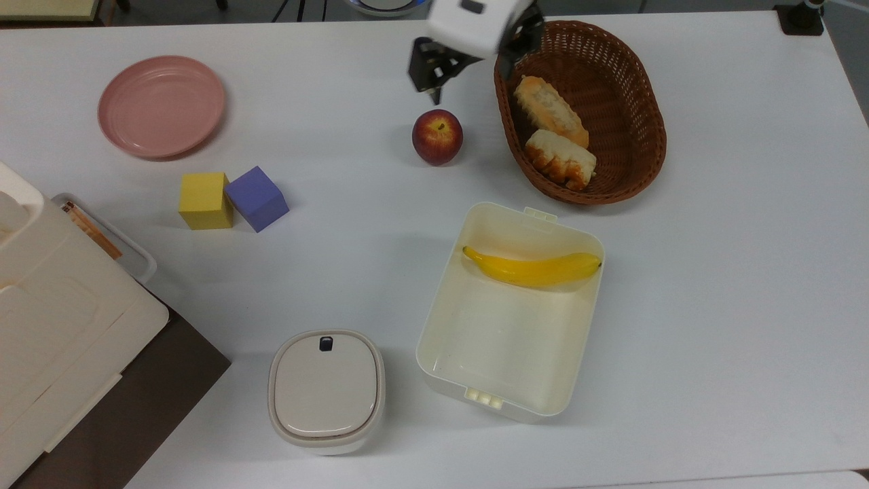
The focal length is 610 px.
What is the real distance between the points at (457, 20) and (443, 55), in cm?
14.7
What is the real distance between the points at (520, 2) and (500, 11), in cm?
2.6
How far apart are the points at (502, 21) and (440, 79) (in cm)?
15.8
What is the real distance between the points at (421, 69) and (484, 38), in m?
0.131
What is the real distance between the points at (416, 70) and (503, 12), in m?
0.168
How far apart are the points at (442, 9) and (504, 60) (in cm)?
20.7
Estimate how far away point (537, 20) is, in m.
0.634
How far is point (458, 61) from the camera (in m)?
0.641
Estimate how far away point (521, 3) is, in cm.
52.8
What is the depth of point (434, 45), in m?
0.618
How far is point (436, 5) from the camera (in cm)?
51.6
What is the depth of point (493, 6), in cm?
51.2
